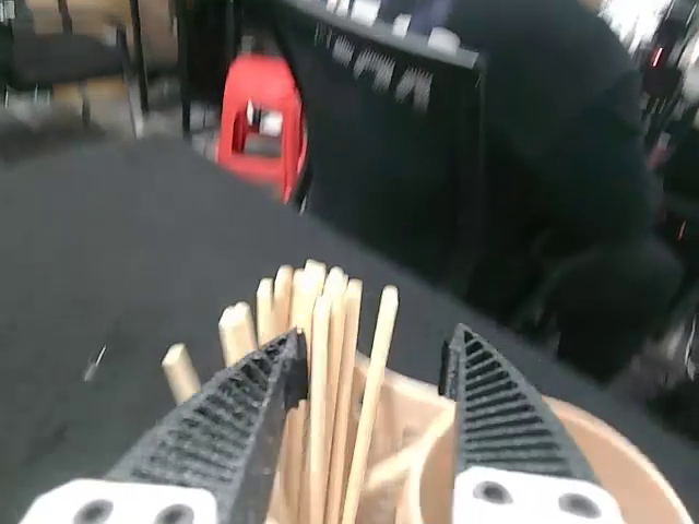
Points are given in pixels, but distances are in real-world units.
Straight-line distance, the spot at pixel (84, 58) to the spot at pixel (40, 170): 1132 millimetres.
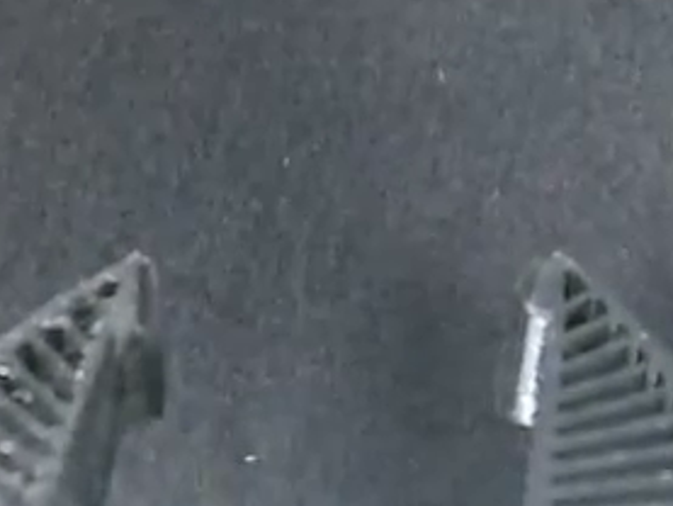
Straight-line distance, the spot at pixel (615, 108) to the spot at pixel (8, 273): 104 millimetres.
